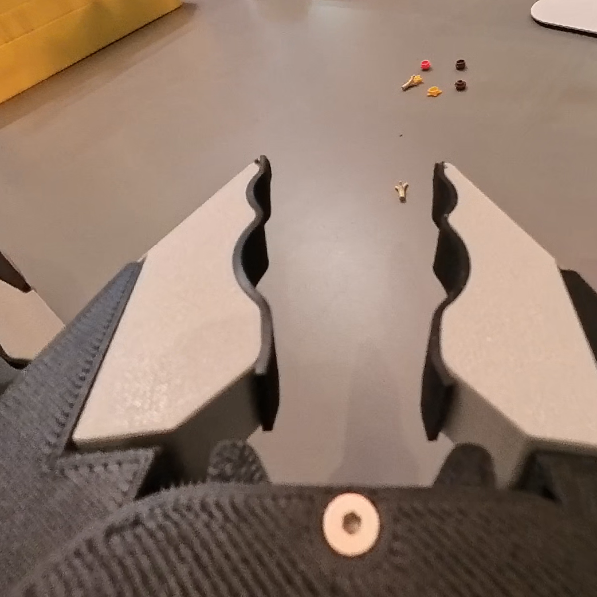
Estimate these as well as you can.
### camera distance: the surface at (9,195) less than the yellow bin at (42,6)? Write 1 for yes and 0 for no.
1

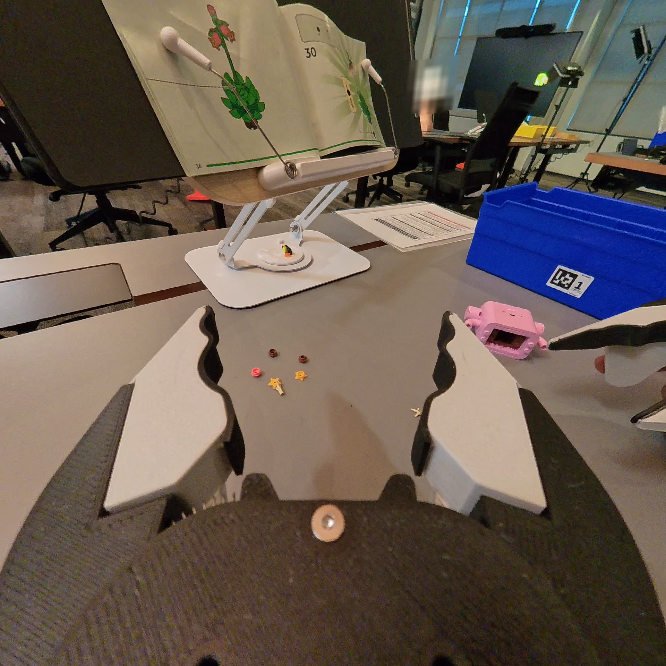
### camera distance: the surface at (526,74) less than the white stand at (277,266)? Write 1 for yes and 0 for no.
0

